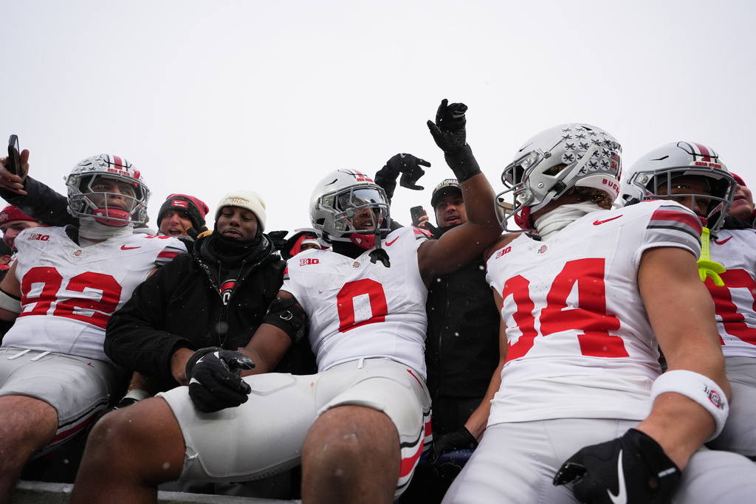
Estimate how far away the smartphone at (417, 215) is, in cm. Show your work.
Opposite edges: (417, 205), (417, 226)
Real size across the line of sight ≈ 11.5 cm
Size in pixels = 226 - 205 = 21 px
Focal length ≈ 360 px
Distance from the camera = focal length · real size / size in pixels = 360 · 11.5 / 21 = 197.1 cm
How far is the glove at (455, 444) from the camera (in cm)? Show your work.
Opposite edges: (427, 458), (477, 440)
Real size across the line of sight ≈ 16.7 cm
Size in pixels = √((477 - 427)² + (458 - 440)²) = 53 px
Distance from the camera = focal length · real size / size in pixels = 360 · 16.7 / 53 = 113.4 cm
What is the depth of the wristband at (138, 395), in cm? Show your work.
Opposite edges: (128, 391), (149, 396)
Real size across the line of sight ≈ 7.5 cm
Size in pixels = √((149 - 128)² + (396 - 391)²) = 22 px
Distance from the camera = focal length · real size / size in pixels = 360 · 7.5 / 22 = 122.7 cm
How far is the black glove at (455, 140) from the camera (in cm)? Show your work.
Opposite edges: (444, 99), (461, 182)
Real size across the line of sight ≈ 26.7 cm
Size in pixels = √((461 - 444)² + (182 - 99)²) = 85 px
Distance from the camera = focal length · real size / size in pixels = 360 · 26.7 / 85 = 113.1 cm
